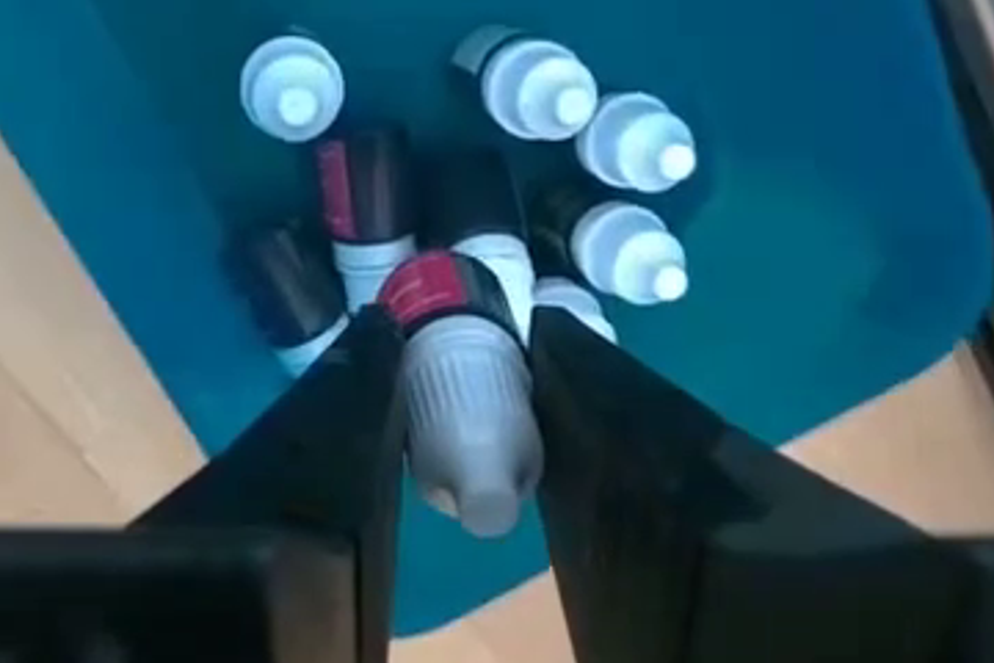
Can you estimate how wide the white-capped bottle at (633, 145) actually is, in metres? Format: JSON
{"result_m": 0.018}
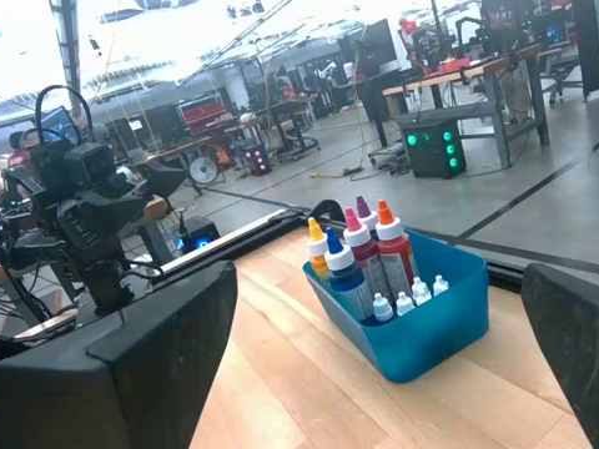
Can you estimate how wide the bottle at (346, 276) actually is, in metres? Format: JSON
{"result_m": 0.030}
